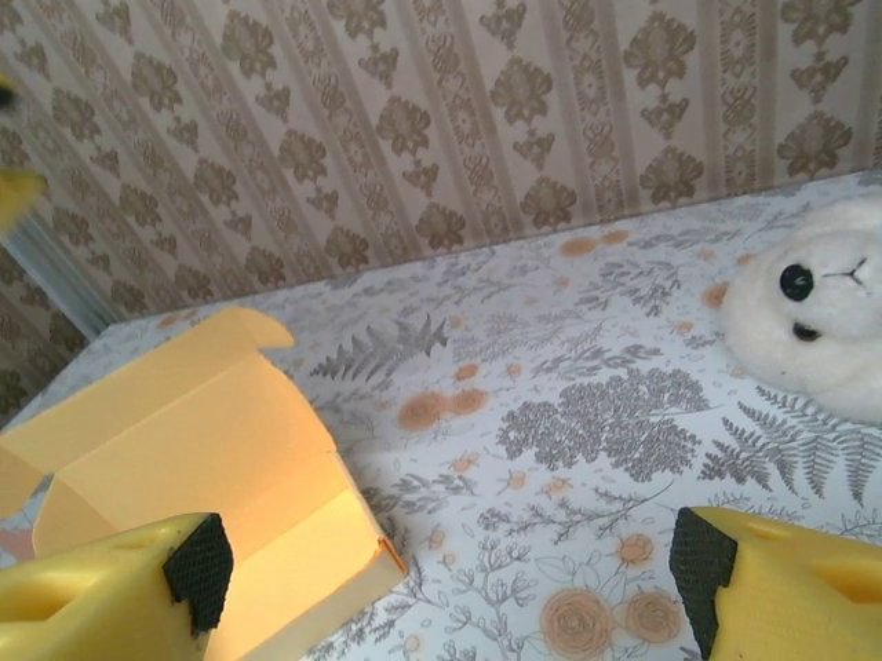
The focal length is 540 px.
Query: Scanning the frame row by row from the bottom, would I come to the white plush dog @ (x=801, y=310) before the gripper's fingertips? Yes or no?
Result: No
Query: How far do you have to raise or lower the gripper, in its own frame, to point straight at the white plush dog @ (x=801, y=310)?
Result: 0.051 meters down
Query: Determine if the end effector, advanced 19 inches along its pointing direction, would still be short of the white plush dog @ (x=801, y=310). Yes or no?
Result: No
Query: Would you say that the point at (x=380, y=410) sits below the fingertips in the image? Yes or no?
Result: No
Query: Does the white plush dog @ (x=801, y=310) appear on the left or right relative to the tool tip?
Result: Right
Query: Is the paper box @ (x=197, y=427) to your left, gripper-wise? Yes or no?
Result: Yes
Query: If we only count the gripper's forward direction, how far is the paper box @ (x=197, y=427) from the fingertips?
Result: Around 0.225 meters
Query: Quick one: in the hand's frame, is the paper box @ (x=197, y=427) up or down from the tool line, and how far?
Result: 0.136 meters down
